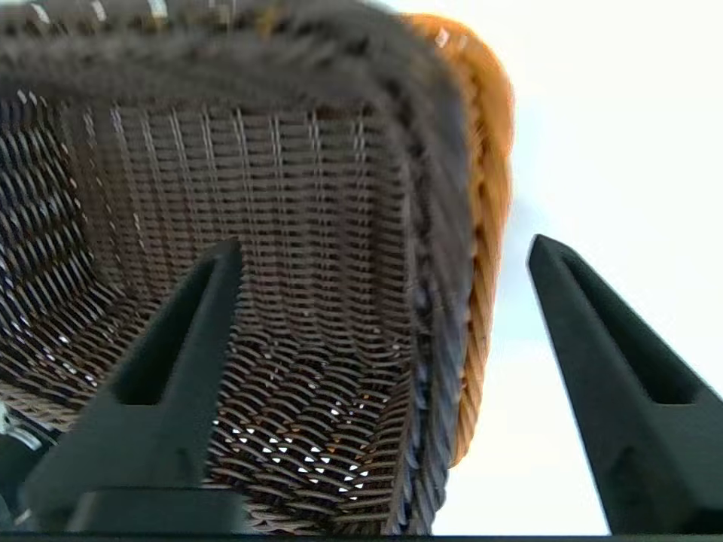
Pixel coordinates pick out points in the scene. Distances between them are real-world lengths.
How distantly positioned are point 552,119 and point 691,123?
0.09m

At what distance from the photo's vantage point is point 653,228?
0.37m

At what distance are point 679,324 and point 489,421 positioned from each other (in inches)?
7.20

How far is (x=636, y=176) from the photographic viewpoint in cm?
36.6

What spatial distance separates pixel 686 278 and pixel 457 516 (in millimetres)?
325

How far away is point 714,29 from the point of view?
325mm

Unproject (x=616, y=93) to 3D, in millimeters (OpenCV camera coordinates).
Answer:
(182, -127, 355)

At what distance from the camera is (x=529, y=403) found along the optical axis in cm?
45.0

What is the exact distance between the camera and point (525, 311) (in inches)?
16.81

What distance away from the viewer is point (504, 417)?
1.521 ft

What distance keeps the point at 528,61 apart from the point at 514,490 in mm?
391

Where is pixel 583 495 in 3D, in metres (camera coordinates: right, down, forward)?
(0.204, 0.207, 0.456)

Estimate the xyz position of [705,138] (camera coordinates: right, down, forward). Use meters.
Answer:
(0.236, -0.091, 0.343)

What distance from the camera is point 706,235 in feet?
1.18

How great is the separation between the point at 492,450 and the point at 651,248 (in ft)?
0.78

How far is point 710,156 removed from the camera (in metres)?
0.34

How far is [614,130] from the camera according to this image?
0.36m
